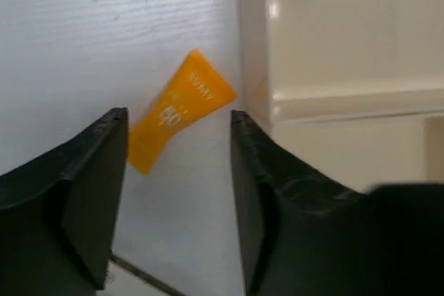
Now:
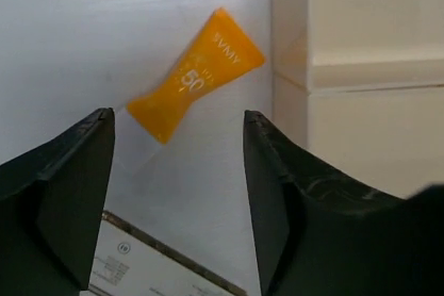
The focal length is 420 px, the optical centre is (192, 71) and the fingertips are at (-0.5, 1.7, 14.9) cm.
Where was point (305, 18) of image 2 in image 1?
[267, 57]
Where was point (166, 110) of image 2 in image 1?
[146, 144]
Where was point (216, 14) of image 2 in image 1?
[191, 55]
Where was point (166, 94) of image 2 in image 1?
[146, 129]
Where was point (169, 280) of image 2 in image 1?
out of view
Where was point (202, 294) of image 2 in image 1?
out of view
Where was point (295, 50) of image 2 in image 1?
[259, 87]
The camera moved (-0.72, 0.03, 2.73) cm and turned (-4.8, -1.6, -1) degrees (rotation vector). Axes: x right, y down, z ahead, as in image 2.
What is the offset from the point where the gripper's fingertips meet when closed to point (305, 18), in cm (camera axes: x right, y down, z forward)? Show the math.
Same point in image 1: (267, 57)
Lens distortion: small
Corrected for the turn = (267, 57) rotated by (4.8, 1.6, 1) degrees = (280, 23)
Disparity in x = 280 - 305 = -25 px
Pixels from centre = 280 - 192 = 88 px
Depth = (focal length × move right - pixels from centre × move ahead) / disparity = (420 × (-0.72) - 88 × 2.73) / (-25) = (-302.4 - 240.24) / (-25) = -542.64 / (-25) = 21.7 cm
Right of the camera = (x - centre x) × depth / focal length = (305 - 192) × 21.7 / 420 = 5.8 cm
Down from the camera = (y - centre y) × depth / focal length = (18 - 71) × 21.7 / 420 = -2.7 cm
From the fingertips = (right, down, depth) - fingertips = (5.8, -2.7, 21.7) - (-0.5, 1.7, 14.9) = (6.3, -4.4, 6.8) cm
Between the fingers? no
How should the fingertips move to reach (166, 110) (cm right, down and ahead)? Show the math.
Same point in image 1: (146, 144)
Lens distortion: small
Corrected for the turn = (146, 144) rotated by (4.8, 1.6, 1) degrees = (157, 107)
Disparity in x = 157 - 166 = -9 px, too small to triangulate
Depth ≈ 26.4 cm
Right of the camera = (x - centre x) × depth / focal length = (166 - 192) × 26.4 / 420 = -1.6 cm
Down from the camera = (y - centre y) × depth / focal length = (110 - 71) × 26.4 / 420 = 2.5 cm
From the fingertips = (right, down, depth) - fingertips = (-1.6, 2.5, 26.4) - (-0.5, 1.7, 14.9) = (-1.1, 0.8, 11.5) cm
Between the fingers? no
